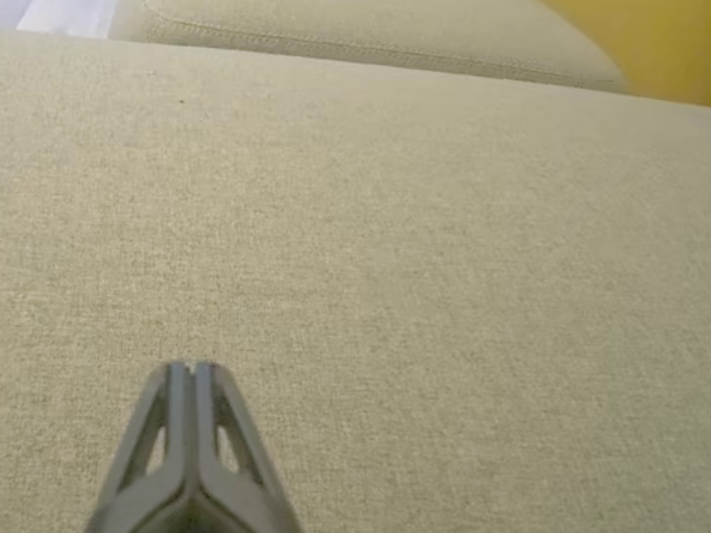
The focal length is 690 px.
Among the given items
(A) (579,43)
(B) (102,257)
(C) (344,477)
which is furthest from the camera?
(A) (579,43)

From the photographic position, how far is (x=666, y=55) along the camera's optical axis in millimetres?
822

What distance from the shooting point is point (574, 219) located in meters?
0.36

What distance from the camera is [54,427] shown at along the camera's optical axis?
0.19 metres

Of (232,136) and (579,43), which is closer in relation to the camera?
(232,136)

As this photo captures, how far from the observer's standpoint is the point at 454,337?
0.27m

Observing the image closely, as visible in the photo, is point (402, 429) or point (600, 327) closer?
point (402, 429)

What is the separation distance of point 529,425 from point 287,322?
0.09 meters

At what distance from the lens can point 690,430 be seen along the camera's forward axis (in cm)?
27.2

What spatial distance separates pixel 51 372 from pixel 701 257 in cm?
30.0

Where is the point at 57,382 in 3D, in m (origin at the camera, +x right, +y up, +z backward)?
(-0.094, -0.037, -0.204)

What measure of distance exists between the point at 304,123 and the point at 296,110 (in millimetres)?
17

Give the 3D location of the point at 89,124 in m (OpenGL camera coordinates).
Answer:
(-0.134, 0.073, -0.331)

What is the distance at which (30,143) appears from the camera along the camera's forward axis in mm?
306

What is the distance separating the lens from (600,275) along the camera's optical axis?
0.33 meters

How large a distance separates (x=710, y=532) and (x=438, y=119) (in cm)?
25.7

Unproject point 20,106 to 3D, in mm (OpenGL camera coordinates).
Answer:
(-175, 86, -334)

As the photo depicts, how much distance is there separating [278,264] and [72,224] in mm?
85

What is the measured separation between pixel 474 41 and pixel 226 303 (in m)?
0.59

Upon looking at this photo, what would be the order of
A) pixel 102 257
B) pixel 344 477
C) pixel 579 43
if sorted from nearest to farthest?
pixel 344 477, pixel 102 257, pixel 579 43

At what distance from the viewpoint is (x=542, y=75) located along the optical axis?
78.3 centimetres

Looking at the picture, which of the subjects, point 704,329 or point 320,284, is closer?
point 320,284

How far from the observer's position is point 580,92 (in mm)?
555
